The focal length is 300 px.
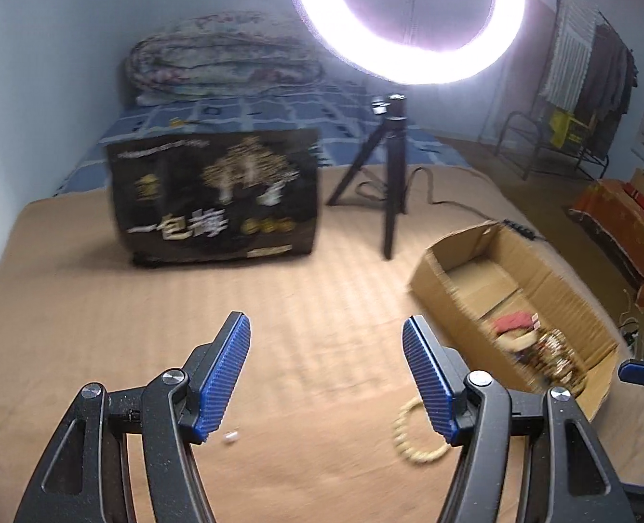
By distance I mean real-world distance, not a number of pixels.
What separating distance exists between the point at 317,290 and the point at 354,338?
70mm

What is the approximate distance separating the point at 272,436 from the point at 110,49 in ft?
3.456

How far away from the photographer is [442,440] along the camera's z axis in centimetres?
21.5

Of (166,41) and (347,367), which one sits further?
(166,41)

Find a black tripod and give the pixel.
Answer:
(393,180)

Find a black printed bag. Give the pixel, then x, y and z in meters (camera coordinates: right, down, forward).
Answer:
[214, 199], at (-0.115, -0.066, 0.299)

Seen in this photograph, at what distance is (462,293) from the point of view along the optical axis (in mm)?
336

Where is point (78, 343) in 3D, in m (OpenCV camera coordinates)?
(-0.255, 0.091, 0.226)

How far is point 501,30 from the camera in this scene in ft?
0.695

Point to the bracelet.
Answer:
[412,435]

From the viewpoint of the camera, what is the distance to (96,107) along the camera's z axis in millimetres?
575

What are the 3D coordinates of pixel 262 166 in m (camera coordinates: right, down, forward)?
(-0.062, -0.098, 0.293)

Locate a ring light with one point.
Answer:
(412, 11)

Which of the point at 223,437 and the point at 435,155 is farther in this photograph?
the point at 435,155

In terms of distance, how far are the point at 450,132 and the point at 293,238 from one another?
1.986 meters

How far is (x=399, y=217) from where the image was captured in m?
0.456

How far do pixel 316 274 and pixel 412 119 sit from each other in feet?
5.768

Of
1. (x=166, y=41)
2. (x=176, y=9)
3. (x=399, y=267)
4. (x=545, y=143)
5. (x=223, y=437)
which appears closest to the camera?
(x=223, y=437)

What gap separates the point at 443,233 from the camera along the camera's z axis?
1.439 feet

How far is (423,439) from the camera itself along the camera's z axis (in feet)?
0.710

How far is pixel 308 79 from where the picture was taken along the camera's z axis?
3.095 feet
